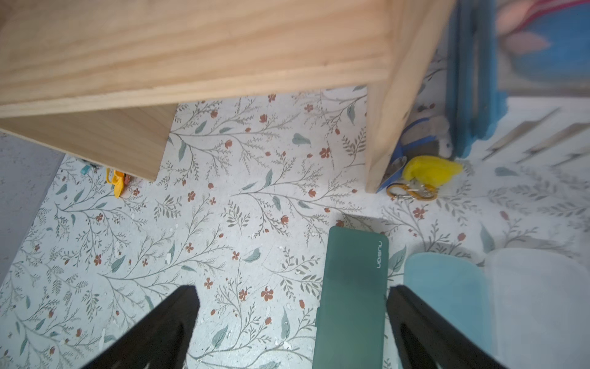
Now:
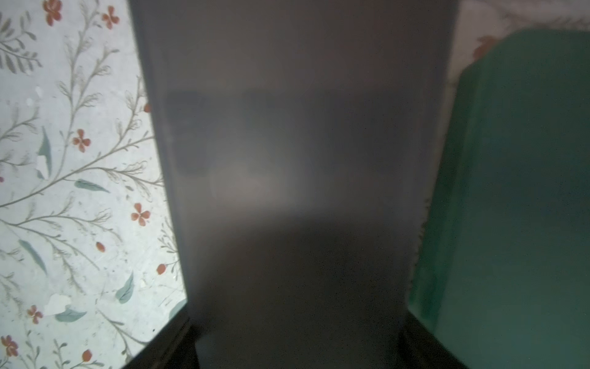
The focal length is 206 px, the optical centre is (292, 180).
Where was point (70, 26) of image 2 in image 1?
[196, 203]
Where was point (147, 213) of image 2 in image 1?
[211, 282]
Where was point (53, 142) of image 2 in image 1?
[176, 247]
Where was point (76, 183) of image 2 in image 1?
[182, 266]
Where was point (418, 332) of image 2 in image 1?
on the gripper
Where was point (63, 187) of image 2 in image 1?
[175, 268]
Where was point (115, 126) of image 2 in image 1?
[205, 242]
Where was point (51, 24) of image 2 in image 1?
[189, 201]
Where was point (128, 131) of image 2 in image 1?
[210, 244]
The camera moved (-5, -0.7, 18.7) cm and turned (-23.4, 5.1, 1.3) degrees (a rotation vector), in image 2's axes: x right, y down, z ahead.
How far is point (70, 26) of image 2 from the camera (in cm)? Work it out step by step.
Match in image 1: (196, 203)
Lens distortion: small, but non-square pixels can throw off triangulation
Depth: about 13.2 cm
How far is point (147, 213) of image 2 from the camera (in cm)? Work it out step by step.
Match in image 1: (211, 282)
Lens distortion: small, but non-square pixels can throw off triangulation
Depth: about 13.5 cm
